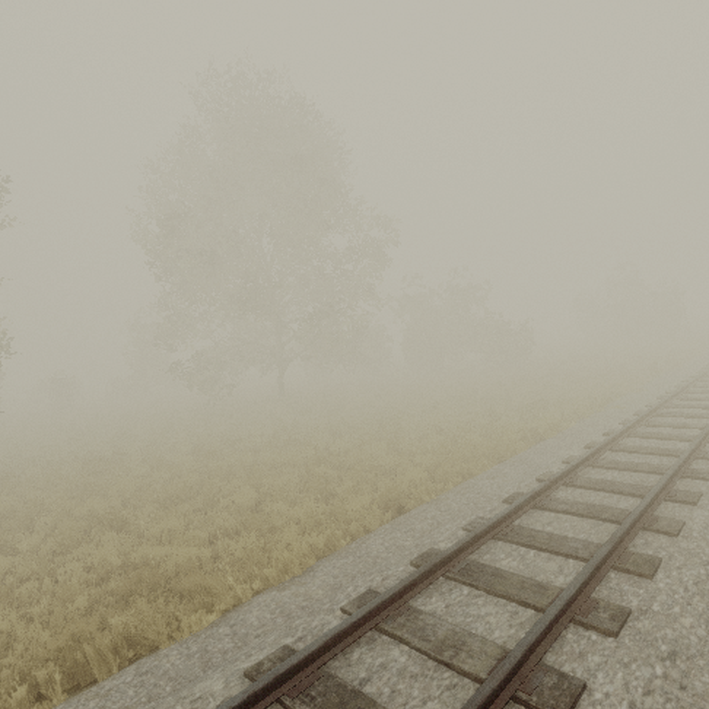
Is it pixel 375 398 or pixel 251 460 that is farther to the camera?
pixel 375 398

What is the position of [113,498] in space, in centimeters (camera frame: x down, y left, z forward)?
(343, 574, 1132)

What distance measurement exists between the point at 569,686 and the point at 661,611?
1589mm

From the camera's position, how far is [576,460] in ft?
29.0

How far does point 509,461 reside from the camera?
10.5 metres

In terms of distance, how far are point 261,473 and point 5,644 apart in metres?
6.03

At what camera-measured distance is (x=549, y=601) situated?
4897 mm

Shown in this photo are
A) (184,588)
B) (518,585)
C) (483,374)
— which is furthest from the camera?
(483,374)

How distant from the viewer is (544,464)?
31.6 ft

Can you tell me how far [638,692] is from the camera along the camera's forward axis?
3.74 m

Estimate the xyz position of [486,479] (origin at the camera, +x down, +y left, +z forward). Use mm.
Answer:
(2577, -2729, 9547)

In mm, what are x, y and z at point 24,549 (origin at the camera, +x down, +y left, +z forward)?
(3750, 6334, 9179)

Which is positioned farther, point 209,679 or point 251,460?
point 251,460

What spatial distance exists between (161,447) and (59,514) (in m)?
6.84

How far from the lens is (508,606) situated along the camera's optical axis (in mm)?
4999

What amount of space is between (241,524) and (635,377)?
18983mm

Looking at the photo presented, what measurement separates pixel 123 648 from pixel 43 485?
9922 mm

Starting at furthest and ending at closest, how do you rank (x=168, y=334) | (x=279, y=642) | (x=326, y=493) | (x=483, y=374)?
(x=483, y=374)
(x=168, y=334)
(x=326, y=493)
(x=279, y=642)

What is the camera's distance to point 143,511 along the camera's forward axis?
1046 centimetres

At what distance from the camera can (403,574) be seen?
233 inches

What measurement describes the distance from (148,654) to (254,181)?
2293 cm

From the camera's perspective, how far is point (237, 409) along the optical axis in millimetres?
25242

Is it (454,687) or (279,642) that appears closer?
(454,687)
